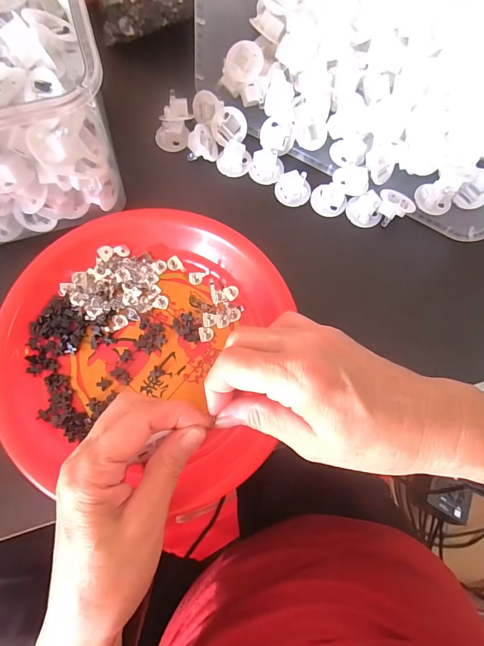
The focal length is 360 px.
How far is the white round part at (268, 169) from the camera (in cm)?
33.2
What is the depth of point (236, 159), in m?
0.321
